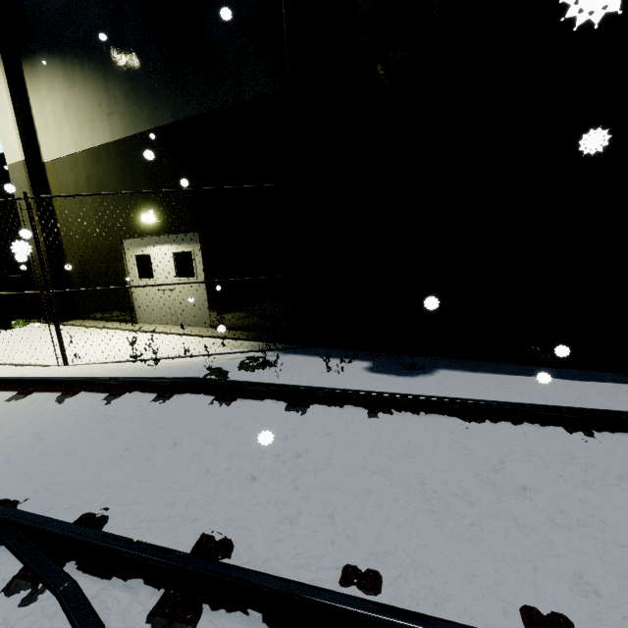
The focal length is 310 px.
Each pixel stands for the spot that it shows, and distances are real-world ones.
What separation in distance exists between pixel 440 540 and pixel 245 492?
133 cm

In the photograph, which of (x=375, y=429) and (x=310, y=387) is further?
(x=310, y=387)

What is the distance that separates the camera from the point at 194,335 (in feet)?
25.8

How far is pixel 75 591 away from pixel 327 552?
4.30 ft

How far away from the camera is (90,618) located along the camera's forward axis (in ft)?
4.83

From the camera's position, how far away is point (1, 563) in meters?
1.84

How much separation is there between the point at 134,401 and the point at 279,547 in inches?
113

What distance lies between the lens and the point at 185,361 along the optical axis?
557cm

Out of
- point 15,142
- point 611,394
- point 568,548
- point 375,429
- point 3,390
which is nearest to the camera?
point 568,548

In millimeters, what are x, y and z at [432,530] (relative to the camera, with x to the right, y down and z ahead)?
(724, 1324, 1922)

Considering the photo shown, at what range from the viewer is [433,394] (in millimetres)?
3602

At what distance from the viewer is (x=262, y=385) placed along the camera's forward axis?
3709 millimetres

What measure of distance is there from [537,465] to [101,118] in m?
11.4

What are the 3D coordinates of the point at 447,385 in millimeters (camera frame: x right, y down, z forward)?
(1631, 866, 3824)

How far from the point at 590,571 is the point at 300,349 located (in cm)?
505

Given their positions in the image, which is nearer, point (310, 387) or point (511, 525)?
point (511, 525)

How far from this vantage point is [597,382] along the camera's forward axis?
4.24m

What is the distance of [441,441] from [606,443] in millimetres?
1369

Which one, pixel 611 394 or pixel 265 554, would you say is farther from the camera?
pixel 611 394

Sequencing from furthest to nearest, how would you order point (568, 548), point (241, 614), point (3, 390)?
point (3, 390), point (568, 548), point (241, 614)

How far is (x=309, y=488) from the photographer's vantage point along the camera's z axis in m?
2.33

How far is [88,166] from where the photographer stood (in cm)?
891

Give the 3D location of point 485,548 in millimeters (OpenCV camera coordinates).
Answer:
(977, 1336, 1792)
